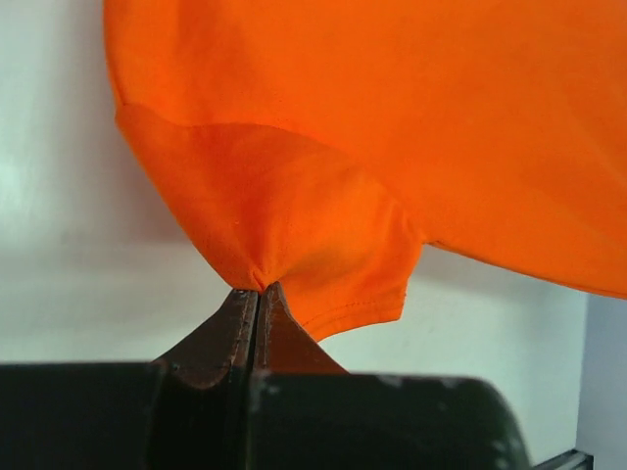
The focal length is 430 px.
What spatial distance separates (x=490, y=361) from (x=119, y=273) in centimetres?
47.6

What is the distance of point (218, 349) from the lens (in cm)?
8.3

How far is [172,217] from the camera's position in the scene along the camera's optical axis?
276mm

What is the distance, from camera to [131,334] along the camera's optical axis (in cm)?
26.1

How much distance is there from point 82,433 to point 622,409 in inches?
36.34

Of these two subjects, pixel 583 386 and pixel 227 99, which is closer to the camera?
pixel 227 99

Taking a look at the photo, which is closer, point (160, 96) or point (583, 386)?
point (160, 96)

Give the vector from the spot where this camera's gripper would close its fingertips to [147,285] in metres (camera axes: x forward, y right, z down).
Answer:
(0.118, -0.089, 0.014)

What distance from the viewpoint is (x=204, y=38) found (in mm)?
257

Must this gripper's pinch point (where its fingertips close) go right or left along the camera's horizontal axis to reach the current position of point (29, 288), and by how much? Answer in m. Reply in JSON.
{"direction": "left", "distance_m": 0.140}

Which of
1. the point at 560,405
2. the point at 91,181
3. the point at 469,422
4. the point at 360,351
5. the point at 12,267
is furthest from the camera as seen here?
the point at 560,405

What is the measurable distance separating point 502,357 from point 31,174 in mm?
568

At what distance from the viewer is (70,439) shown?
0.03m

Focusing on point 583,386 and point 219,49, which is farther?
point 583,386

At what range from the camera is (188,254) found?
28.6 cm

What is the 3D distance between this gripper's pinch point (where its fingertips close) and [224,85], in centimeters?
16.1

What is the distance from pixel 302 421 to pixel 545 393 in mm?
752

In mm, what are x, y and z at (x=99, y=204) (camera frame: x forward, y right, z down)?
(246, -129, -19)

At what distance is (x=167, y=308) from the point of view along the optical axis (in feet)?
0.90

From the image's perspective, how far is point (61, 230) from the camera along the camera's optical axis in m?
0.23

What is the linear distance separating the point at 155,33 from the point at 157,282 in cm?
15.4

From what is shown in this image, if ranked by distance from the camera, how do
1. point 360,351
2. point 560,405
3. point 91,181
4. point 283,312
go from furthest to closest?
point 560,405 → point 360,351 → point 91,181 → point 283,312

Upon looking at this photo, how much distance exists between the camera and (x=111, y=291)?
25.1 cm

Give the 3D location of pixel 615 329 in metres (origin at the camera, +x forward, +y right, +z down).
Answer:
(0.747, 0.504, 0.159)

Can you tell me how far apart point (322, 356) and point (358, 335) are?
326 mm

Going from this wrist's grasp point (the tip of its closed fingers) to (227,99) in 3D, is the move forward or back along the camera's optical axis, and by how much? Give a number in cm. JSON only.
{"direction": "forward", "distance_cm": 11.1}

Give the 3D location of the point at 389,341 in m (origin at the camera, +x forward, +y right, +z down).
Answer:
(0.425, 0.074, 0.105)
